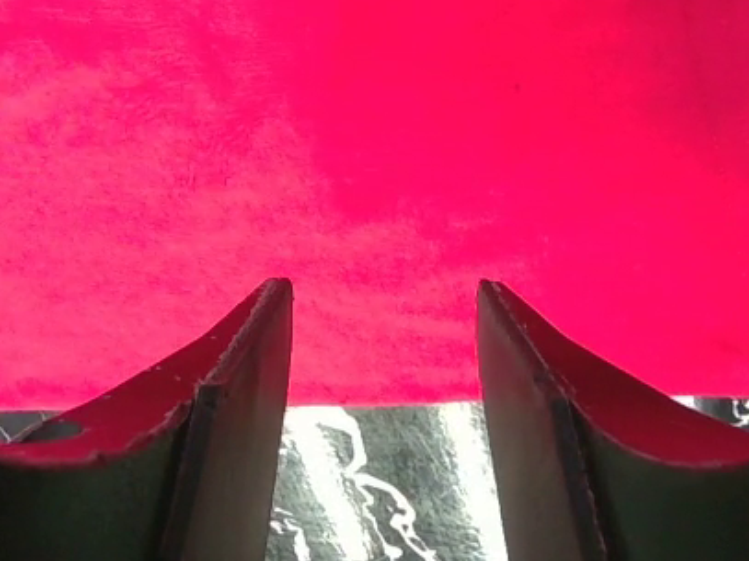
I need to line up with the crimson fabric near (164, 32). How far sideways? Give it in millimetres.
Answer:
left: 57 millimetres
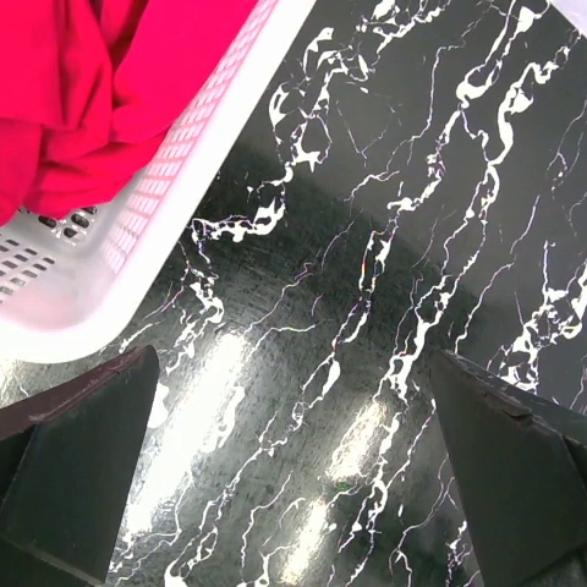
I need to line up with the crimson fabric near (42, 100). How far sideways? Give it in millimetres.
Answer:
left: 117 millimetres
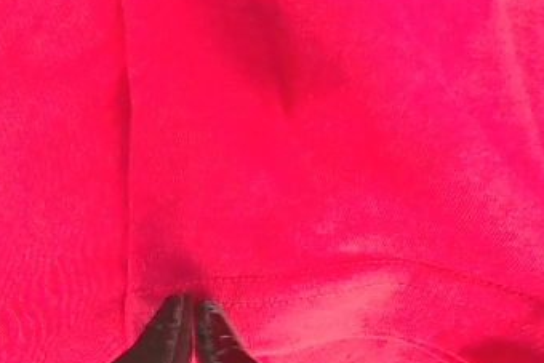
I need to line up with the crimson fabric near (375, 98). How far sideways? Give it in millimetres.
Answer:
right: 37 millimetres
